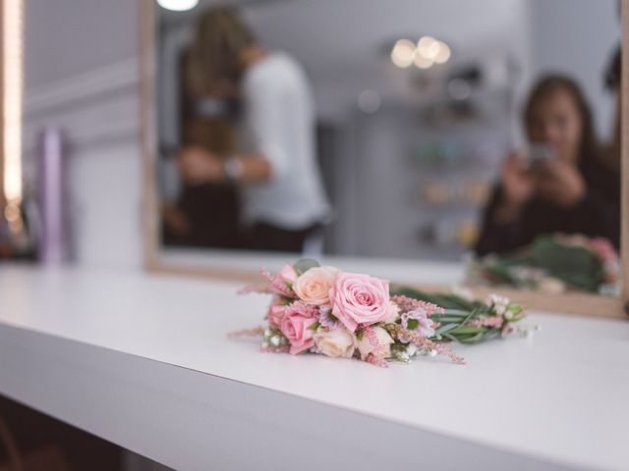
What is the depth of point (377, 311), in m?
0.50
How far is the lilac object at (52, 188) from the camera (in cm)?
146.9
